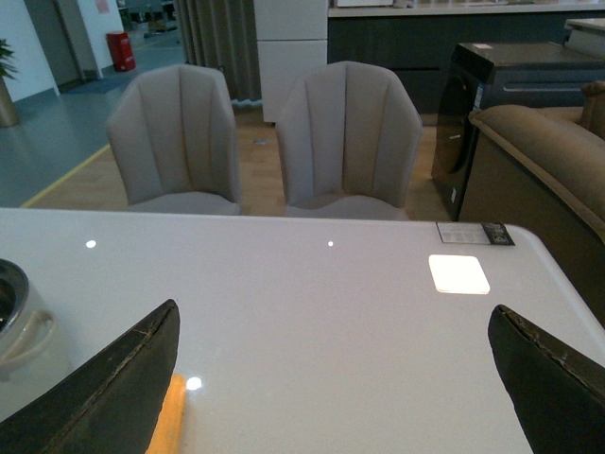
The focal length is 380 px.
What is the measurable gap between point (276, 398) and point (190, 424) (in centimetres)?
10.3

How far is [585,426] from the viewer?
7.1 centimetres

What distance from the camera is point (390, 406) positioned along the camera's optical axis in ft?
1.494

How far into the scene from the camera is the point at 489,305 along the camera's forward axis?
603 mm

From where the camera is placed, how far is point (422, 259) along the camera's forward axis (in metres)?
0.701

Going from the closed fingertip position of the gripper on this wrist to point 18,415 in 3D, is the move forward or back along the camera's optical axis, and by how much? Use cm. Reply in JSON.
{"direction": "back", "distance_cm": 3.8}

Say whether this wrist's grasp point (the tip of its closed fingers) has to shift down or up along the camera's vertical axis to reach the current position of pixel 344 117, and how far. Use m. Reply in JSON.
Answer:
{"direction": "up", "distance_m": 0.374}

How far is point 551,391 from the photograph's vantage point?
0.078 m

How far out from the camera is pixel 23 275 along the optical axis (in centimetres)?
42.9

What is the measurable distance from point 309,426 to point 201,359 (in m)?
0.171

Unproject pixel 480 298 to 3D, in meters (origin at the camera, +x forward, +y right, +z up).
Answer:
(0.615, 0.292, -0.110)

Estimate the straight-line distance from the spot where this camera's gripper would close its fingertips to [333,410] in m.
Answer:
0.402

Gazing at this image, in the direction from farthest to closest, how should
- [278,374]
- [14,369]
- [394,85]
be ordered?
[394,85]
[278,374]
[14,369]

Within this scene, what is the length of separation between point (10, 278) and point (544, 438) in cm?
52.8

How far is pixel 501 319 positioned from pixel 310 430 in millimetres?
395

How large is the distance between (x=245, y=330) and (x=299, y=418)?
16.0cm

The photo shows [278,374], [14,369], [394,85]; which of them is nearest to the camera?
[14,369]

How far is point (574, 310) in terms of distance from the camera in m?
0.592

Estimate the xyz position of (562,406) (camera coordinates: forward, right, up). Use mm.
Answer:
(76, 53, -35)

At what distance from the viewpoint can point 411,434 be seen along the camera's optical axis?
0.426 m

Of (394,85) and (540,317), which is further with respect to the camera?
(394,85)

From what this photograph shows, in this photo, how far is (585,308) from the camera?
59.6 cm

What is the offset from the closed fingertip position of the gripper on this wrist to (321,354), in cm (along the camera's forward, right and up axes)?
(42.1, 1.9, -14.8)

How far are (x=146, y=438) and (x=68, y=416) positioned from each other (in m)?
0.027

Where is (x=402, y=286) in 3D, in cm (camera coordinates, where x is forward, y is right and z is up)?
(63.9, 16.9, -9.3)

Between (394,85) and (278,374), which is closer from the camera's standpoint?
(278,374)

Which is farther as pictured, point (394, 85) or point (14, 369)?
point (394, 85)
